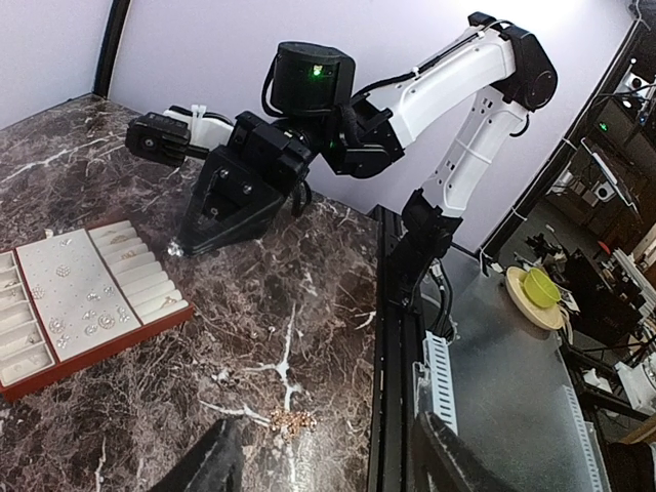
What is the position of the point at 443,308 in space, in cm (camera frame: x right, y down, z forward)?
(20.9, 10.2, 56.5)

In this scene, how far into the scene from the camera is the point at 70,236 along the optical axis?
0.326 metres

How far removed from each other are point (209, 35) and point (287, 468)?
75.2cm

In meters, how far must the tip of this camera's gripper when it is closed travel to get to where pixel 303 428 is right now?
0.258

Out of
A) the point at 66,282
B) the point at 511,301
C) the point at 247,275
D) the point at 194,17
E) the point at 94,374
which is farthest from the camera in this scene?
the point at 511,301

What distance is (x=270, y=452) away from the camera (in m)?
0.283

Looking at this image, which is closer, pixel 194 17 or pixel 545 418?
pixel 545 418

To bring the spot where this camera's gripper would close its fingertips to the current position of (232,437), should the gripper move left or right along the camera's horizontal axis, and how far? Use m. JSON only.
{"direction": "left", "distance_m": 0.025}

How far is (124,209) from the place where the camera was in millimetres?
429

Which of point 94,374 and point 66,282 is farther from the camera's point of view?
point 66,282

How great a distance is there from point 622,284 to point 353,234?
3.910m

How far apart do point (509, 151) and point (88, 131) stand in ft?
2.748

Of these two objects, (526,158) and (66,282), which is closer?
(66,282)

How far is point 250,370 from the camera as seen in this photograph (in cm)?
34.3

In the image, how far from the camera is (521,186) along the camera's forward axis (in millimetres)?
698

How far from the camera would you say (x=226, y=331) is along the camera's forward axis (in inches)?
14.39

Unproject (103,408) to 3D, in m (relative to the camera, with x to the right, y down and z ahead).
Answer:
(-0.186, 0.138, 0.242)

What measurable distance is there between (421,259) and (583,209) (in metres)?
6.151

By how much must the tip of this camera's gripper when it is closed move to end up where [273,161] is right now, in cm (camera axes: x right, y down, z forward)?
(-3.6, -11.6, 15.3)

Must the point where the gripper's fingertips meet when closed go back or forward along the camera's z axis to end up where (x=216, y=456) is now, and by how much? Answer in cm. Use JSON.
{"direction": "back", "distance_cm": 2.2}

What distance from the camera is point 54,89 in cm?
53.5

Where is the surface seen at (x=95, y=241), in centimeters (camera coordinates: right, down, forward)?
(-25.0, -0.7, 34.0)

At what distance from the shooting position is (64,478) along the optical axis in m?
0.181

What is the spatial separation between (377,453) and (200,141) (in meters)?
0.350

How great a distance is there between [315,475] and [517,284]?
68.6 cm

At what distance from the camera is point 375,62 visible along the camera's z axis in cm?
60.7

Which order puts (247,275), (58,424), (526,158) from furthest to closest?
(526,158) → (247,275) → (58,424)
